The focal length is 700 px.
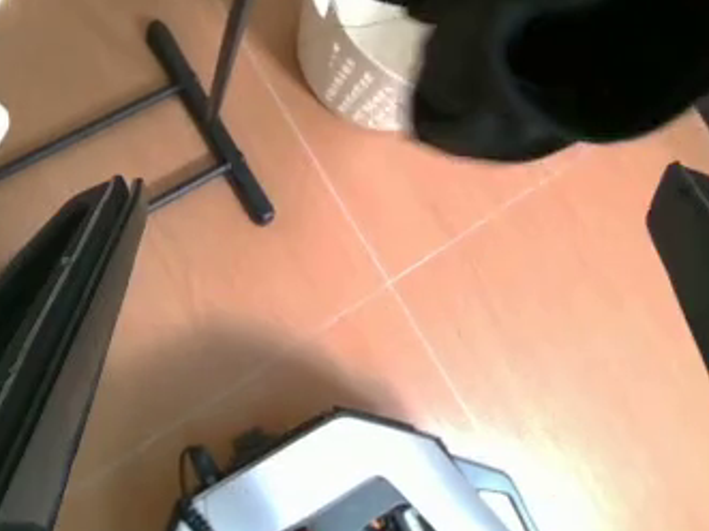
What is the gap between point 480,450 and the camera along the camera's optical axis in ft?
4.277

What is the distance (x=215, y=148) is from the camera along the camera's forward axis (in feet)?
3.964

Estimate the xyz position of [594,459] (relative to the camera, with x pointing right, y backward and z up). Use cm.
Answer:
(46.1, -136.8, -37.0)

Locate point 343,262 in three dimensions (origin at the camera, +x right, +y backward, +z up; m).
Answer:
(-0.018, -1.276, 0.009)

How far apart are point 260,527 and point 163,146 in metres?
0.646

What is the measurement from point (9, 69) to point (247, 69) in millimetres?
402

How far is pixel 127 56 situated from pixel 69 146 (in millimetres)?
192

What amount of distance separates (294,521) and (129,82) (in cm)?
77.4

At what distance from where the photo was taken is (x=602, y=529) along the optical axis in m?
1.350

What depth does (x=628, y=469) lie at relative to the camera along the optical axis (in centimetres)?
138.5

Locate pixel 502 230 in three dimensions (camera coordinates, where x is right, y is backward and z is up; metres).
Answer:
(0.292, -1.380, 0.073)

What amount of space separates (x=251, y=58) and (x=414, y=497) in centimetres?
80.6

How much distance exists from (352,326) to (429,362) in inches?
6.33

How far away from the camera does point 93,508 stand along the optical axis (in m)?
1.112

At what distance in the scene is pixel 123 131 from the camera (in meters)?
1.184

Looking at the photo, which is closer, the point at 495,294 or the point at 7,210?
the point at 7,210

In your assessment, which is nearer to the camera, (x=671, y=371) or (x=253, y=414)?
(x=253, y=414)

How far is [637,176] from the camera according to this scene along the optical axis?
148.9cm

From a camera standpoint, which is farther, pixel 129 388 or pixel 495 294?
pixel 495 294

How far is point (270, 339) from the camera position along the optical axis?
1.222 m

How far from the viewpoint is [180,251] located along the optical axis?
1194 mm
